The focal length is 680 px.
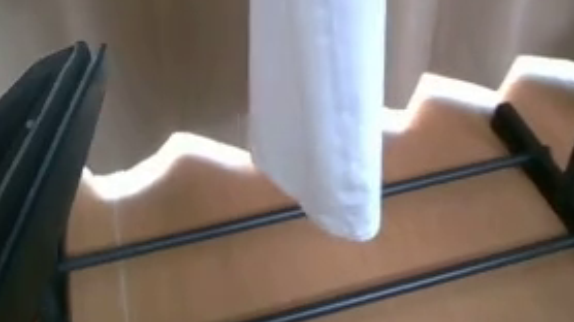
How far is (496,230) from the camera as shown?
102.3 centimetres

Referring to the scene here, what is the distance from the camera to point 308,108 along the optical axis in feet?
1.651

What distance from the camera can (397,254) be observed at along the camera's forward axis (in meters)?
0.997

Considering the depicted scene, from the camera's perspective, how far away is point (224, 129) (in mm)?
1114

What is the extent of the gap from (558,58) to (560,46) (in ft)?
0.097

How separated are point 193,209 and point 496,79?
1.919ft

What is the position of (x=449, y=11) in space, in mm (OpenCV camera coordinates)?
(278, -258, 1123)

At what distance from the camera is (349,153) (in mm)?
533

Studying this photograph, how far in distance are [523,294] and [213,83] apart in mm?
548

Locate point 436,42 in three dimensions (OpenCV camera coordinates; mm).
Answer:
(268, -214, 1178)

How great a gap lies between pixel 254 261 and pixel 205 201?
0.146 m

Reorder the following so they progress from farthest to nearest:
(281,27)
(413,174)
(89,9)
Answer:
1. (413,174)
2. (89,9)
3. (281,27)

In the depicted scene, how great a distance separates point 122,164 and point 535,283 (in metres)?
0.652

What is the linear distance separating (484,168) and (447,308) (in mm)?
267

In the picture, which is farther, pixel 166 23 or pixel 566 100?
pixel 566 100

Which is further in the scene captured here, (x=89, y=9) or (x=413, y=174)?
(x=413, y=174)

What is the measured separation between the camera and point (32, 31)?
92.6 centimetres

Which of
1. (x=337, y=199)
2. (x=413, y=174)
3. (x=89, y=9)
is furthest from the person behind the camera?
(x=413, y=174)

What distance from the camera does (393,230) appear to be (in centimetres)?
102.8

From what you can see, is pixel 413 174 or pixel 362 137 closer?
pixel 362 137

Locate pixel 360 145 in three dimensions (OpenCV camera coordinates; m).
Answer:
(0.058, -0.013, 0.526)

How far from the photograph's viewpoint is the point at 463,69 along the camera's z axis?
1197mm

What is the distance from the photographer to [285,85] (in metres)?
0.513
